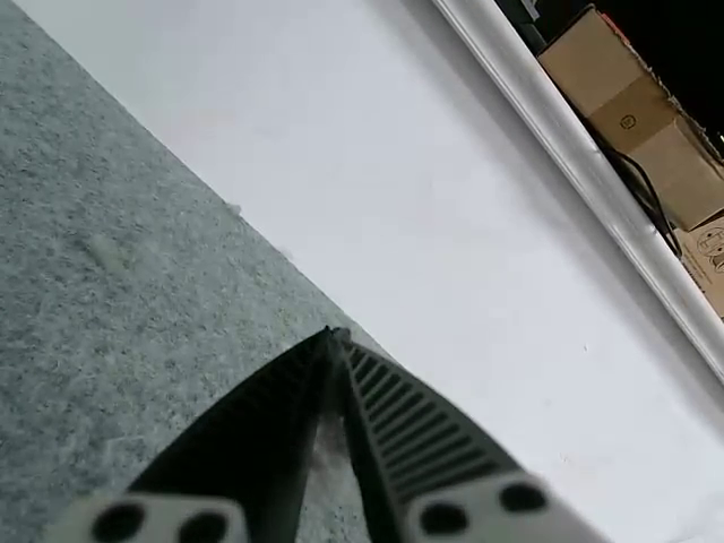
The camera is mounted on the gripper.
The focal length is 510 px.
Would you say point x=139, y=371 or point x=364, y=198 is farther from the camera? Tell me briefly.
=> As for point x=139, y=371 and point x=364, y=198, the farther away is point x=364, y=198.
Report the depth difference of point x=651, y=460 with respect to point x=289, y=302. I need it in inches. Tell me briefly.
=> The camera's distance to point x=651, y=460 is greater than its distance to point x=289, y=302 by 6.2 inches.
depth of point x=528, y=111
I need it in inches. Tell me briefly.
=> Relative to the camera, point x=528, y=111 sits at a depth of 15.6 inches.
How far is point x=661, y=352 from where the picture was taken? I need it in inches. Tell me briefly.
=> Along the camera's viewing axis, point x=661, y=352 is 20.2 inches out.
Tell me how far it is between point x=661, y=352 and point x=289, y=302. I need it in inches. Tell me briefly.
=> The distance from point x=661, y=352 to point x=289, y=302 is 14.8 inches.
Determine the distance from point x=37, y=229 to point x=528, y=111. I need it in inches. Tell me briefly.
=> The Euclidean distance from point x=37, y=229 to point x=528, y=111 measures 13.4 inches.
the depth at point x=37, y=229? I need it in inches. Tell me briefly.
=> The range from the camera to point x=37, y=229 is 10.4 inches.
